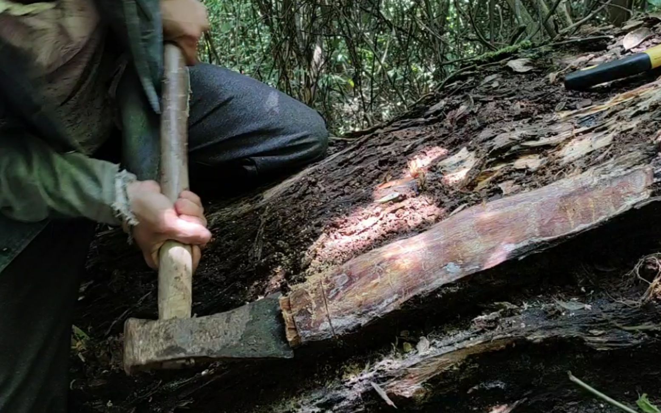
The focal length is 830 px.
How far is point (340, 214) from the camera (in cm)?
117.9
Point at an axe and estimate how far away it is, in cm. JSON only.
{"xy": [176, 271], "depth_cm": 100.1}
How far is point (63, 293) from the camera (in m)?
1.125
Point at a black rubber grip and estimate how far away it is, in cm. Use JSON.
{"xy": [608, 71], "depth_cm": 120.9}
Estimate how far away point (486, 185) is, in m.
1.112
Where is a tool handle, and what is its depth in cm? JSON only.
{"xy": [174, 184], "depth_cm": 105.6}
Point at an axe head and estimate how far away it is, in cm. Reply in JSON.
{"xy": [207, 338], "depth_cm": 95.9}
